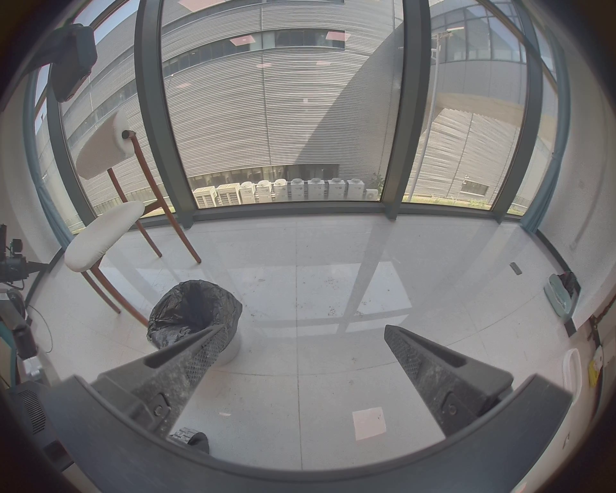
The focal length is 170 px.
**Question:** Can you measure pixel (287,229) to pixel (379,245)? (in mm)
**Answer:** 548 mm

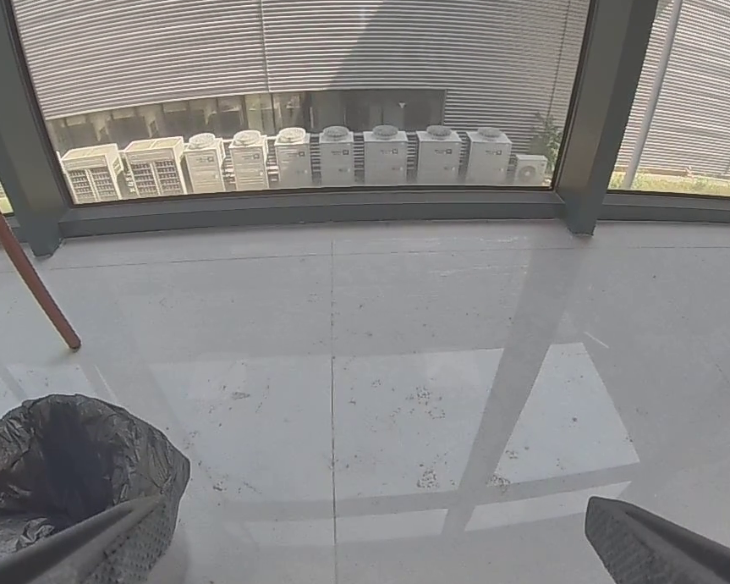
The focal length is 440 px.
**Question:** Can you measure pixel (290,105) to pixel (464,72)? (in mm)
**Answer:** 432 mm

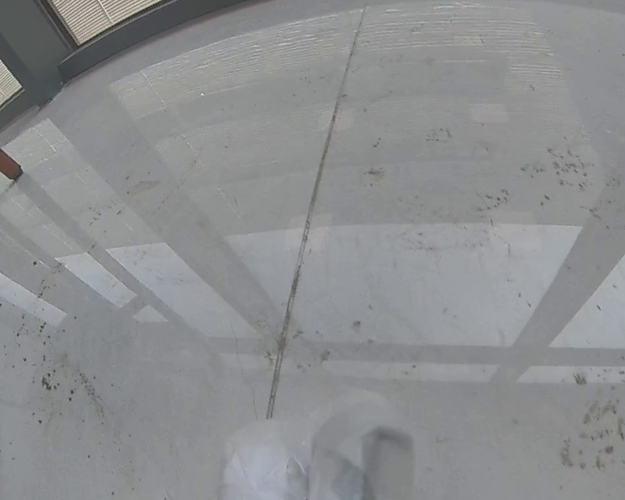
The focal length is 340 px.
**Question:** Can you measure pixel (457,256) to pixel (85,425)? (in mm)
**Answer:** 228 mm

